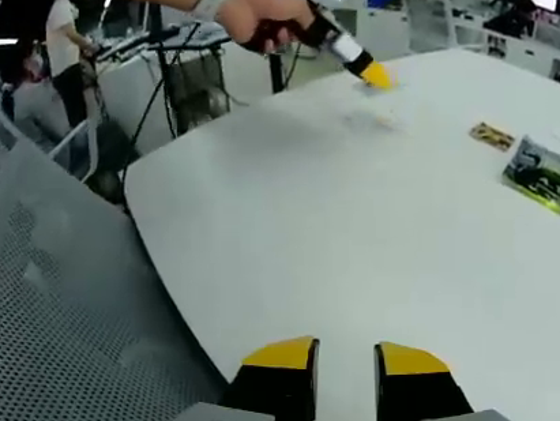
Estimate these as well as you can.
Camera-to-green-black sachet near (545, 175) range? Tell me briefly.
Looks like 239 millimetres.
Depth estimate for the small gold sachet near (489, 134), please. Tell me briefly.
328 millimetres.
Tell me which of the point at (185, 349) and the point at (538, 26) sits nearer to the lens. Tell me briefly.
The point at (185, 349) is nearer the lens.
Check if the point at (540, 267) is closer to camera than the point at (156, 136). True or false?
True
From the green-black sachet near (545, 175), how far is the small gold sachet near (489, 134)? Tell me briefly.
About 115 millimetres.
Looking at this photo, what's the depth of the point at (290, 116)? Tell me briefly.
Looks like 424 millimetres.
